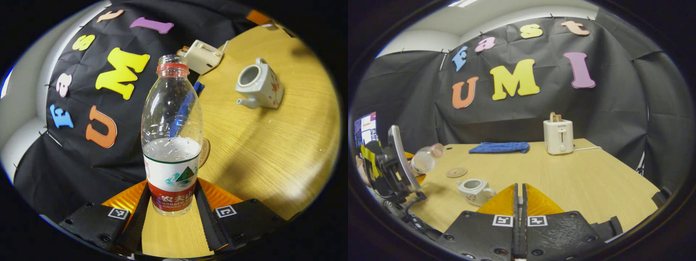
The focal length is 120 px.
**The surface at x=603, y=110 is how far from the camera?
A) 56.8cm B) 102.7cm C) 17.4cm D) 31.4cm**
A) 56.8cm

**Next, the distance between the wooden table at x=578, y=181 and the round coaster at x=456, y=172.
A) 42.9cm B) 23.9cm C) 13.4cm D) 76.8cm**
A) 42.9cm

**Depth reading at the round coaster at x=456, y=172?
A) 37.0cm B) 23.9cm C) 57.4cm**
A) 37.0cm

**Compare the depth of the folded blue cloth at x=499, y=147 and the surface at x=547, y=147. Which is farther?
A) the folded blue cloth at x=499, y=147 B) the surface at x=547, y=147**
A) the folded blue cloth at x=499, y=147

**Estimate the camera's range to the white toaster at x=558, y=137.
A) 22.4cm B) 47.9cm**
B) 47.9cm

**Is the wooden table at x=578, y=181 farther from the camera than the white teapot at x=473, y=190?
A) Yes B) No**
A) Yes

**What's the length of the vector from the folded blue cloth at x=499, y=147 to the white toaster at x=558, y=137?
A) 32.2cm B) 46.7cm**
A) 32.2cm

